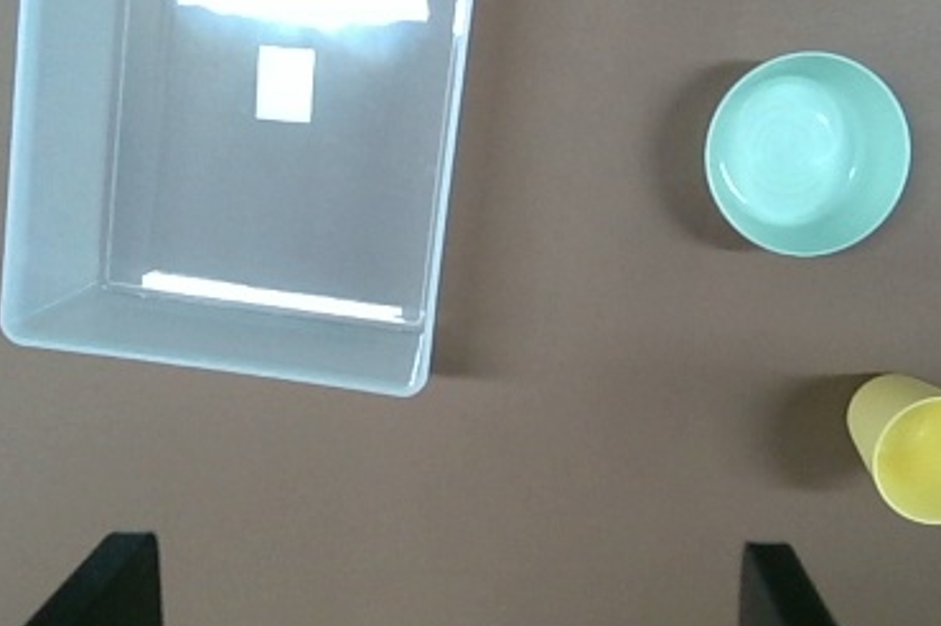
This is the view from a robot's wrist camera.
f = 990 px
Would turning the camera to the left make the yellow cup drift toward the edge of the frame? Yes.
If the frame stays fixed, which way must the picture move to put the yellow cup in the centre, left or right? Left.
